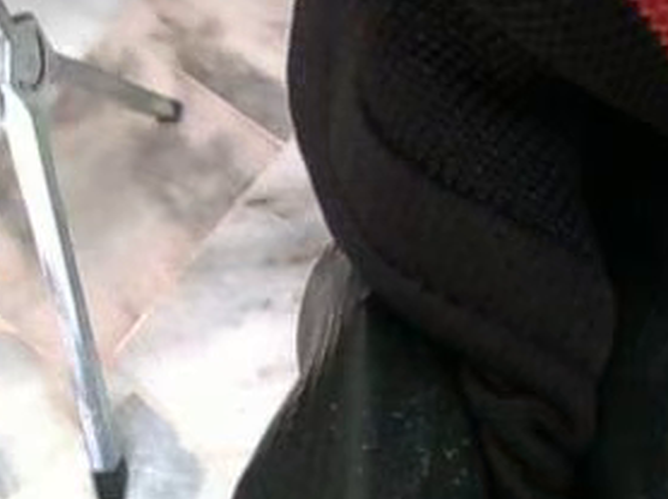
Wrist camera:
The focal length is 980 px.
* **nearest pick (the spot at (193, 125), the spot at (49, 495)):** the spot at (49, 495)
* **depth reading for the spot at (63, 497):** 85 cm
* **the spot at (193, 125) to the spot at (503, 49) dist:** 105 cm
* **straight-line distance the spot at (255, 337) to the spot at (49, 495):** 22 cm
* **distance between the spot at (239, 224) and the spot at (63, 497):** 30 cm
* **farther one between the spot at (255, 337) and the spot at (541, 212):** the spot at (255, 337)
* **the spot at (503, 49) observed depth:** 6 cm
* **depth of the spot at (239, 224):** 100 cm
